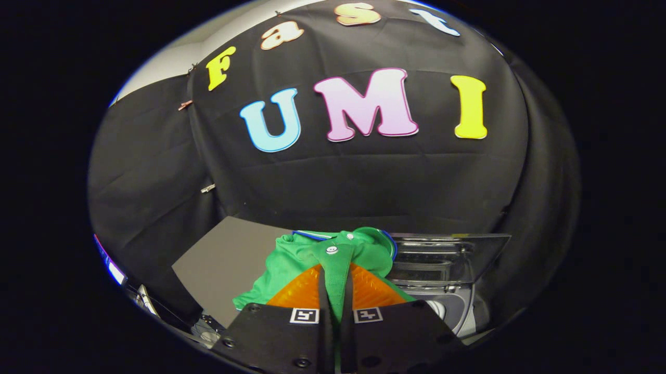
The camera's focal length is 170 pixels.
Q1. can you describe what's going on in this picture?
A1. a gripper with orange fingers is pinching a piece of green fabric, seen through a round fisheye view. behind it hangs a black cloth with big colorful letters that spell "fast umi". there's a grey surface to the left of the fabric and some clear and silvery stuff to the right.

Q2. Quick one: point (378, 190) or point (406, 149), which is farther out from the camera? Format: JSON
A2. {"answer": "point (378, 190)"}

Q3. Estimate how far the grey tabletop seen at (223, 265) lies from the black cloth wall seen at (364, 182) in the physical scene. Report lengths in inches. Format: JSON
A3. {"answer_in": 25.1}

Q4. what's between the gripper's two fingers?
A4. some green cloth

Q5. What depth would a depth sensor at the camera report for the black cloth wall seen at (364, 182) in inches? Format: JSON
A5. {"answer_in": 29.1}

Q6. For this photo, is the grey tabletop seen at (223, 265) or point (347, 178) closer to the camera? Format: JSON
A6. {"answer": "grey tabletop seen at (223, 265)"}

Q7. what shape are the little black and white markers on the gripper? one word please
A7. square

